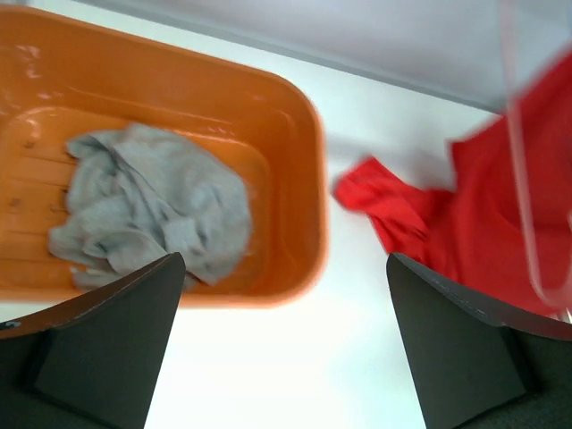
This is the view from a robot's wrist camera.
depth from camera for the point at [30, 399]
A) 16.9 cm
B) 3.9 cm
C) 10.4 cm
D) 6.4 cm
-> D
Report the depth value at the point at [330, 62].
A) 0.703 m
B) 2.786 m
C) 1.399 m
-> A
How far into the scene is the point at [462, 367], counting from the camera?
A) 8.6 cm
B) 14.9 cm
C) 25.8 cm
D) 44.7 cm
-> A
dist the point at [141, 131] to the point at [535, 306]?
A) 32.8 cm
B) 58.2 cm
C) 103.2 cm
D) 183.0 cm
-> B
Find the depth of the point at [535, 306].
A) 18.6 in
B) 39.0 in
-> A
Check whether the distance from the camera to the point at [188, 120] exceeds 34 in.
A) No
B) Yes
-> A
